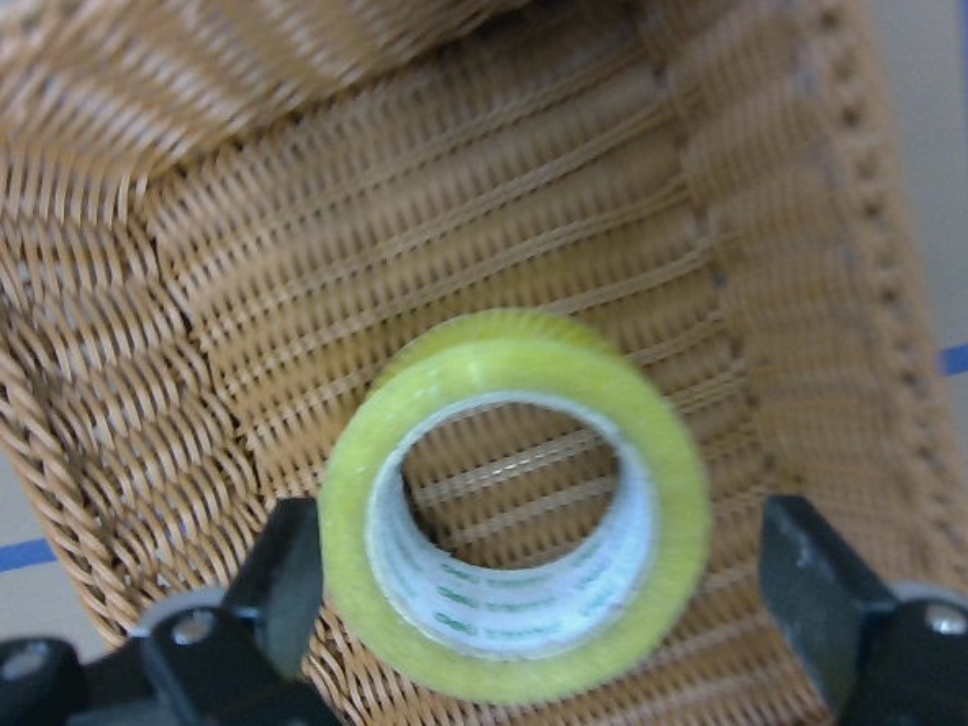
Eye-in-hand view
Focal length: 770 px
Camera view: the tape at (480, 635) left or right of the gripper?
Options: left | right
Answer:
left
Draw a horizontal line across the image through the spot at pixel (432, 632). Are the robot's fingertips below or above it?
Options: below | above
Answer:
above
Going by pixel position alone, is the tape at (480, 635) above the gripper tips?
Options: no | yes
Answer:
no
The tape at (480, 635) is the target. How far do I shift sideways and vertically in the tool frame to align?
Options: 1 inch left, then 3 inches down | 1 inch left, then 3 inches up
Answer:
1 inch left, then 3 inches down
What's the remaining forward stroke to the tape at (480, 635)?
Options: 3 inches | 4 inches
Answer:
3 inches
